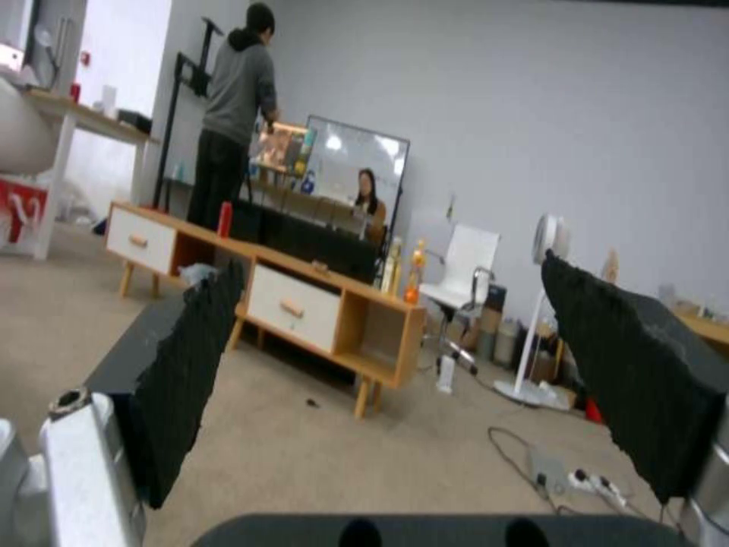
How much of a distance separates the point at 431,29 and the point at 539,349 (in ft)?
10.45

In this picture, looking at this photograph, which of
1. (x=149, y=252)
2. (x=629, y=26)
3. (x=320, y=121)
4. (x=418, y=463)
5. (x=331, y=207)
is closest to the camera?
(x=418, y=463)

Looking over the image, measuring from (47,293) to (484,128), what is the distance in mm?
4001

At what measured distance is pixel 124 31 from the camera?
3.71 metres

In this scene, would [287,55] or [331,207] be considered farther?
[287,55]

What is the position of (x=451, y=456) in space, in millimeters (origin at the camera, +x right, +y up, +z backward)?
(318, -532, -1397)

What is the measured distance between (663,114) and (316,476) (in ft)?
14.09

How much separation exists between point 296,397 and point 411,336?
0.49 m

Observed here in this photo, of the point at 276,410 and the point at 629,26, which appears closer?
the point at 276,410

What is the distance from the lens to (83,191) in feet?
11.65

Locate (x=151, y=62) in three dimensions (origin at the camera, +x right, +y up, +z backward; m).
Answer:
(-2.114, 1.521, -3.566)

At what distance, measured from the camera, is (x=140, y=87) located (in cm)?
361.5

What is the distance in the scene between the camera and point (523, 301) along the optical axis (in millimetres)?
3884

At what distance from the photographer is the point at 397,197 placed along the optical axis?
174.20 inches

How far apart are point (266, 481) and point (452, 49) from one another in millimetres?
4407

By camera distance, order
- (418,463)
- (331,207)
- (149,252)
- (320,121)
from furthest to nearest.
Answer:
1. (320,121)
2. (331,207)
3. (149,252)
4. (418,463)

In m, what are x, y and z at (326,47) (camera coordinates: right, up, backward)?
(-0.568, 2.276, -5.001)

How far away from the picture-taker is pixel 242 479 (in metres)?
0.91

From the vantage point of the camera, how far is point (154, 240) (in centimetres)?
184.4

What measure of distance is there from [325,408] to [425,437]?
16.33 inches

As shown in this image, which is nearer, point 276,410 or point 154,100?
point 276,410

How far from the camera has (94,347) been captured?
131.1cm

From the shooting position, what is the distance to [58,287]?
177.3 centimetres
